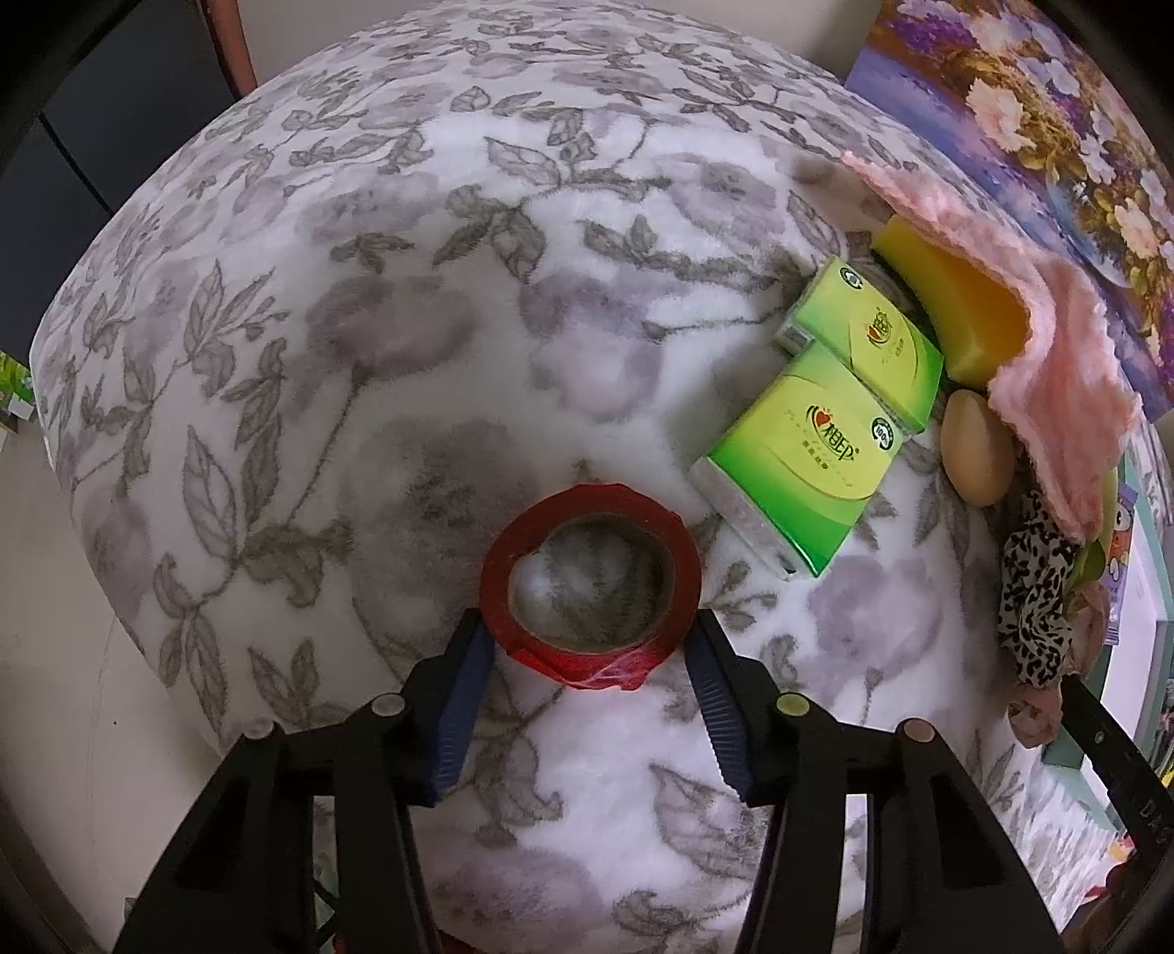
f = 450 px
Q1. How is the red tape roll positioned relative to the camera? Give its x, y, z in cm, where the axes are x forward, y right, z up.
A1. (10.8, 1.0, -4.1)

